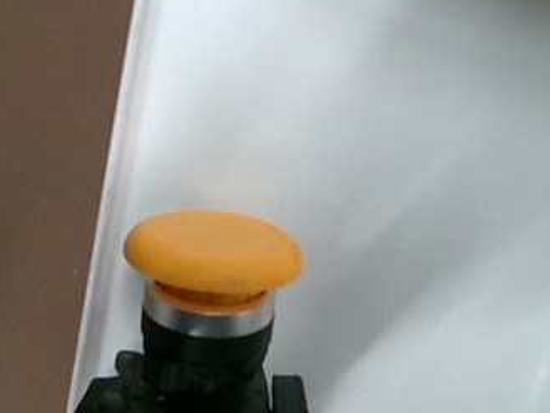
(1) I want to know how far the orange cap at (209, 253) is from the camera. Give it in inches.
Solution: ~5 inches
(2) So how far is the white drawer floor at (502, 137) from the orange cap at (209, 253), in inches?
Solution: ~4 inches
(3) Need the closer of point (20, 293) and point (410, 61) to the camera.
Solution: point (410, 61)
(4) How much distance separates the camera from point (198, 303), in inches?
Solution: ~5 inches
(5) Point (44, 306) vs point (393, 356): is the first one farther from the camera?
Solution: yes
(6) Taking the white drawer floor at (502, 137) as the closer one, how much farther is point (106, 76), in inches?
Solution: ~7 inches
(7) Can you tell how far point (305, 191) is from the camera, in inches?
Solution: ~7 inches
